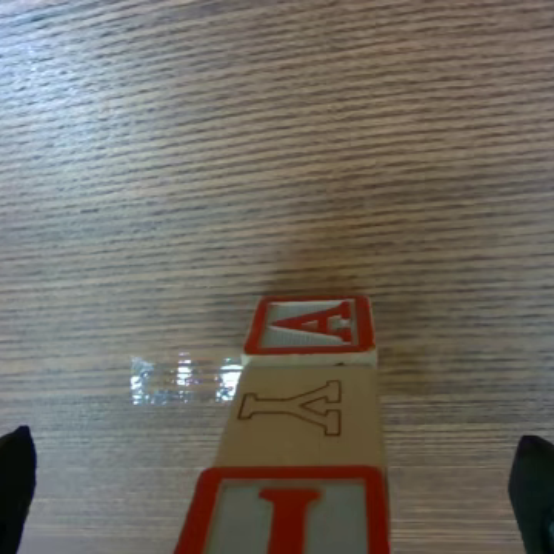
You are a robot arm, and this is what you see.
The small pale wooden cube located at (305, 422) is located 1 cm from the end effector's fingertips.
